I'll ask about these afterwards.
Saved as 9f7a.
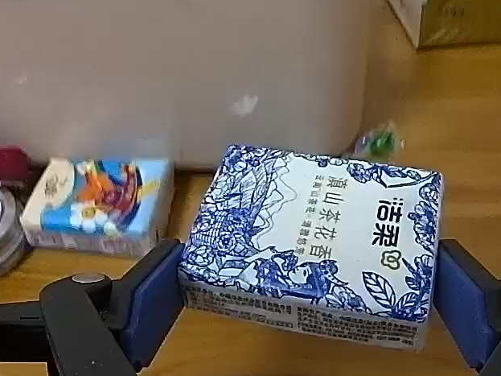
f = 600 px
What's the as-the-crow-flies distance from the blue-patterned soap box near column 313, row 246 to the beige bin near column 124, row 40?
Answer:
147 millimeters
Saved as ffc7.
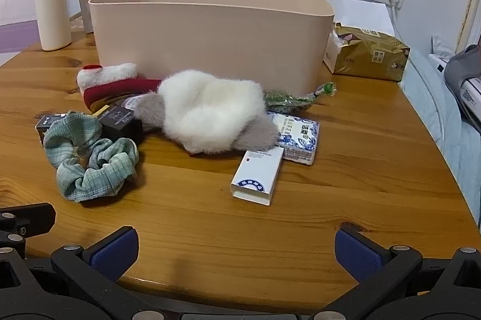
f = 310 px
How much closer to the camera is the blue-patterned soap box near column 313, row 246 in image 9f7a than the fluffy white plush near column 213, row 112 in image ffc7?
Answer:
137 millimeters
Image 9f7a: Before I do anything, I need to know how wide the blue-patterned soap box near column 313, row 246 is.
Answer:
55 millimeters
